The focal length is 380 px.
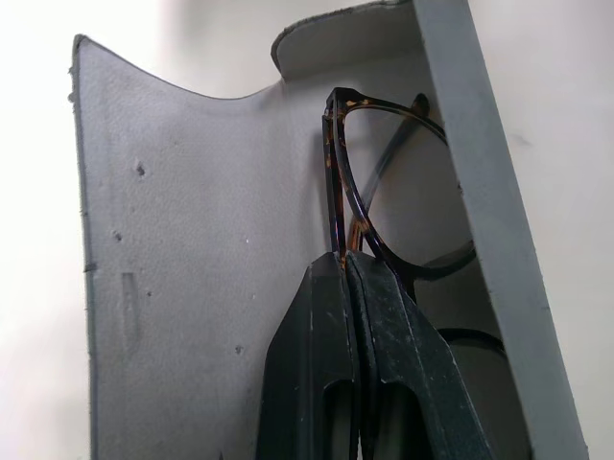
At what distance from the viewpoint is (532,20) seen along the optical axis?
11.9 cm

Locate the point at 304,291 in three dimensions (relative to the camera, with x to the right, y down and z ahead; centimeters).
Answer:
(-0.1, 1.2, 7.4)

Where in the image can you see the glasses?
(383, 182)

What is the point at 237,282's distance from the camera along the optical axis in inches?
3.96

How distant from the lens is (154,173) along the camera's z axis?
0.309ft

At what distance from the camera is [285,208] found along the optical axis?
115 millimetres

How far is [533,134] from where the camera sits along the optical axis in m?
0.113

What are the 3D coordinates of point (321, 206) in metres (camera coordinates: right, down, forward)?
(0.004, -0.008, 0.115)

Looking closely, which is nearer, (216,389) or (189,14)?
(216,389)

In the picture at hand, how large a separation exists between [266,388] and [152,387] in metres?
0.032

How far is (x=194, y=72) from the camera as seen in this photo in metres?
0.144

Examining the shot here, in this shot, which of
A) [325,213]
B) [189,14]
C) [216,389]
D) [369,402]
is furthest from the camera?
[189,14]

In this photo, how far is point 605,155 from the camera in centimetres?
10.9

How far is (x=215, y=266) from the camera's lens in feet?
0.324

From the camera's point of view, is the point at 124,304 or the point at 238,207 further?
the point at 238,207

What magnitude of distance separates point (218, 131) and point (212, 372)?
0.074 metres

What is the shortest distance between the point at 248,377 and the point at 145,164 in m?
0.058

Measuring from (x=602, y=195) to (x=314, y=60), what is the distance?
0.095 m
